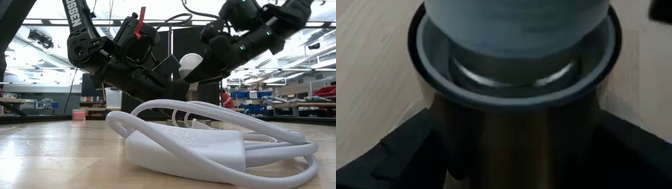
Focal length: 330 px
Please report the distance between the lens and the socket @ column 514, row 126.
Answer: 6.4 centimeters
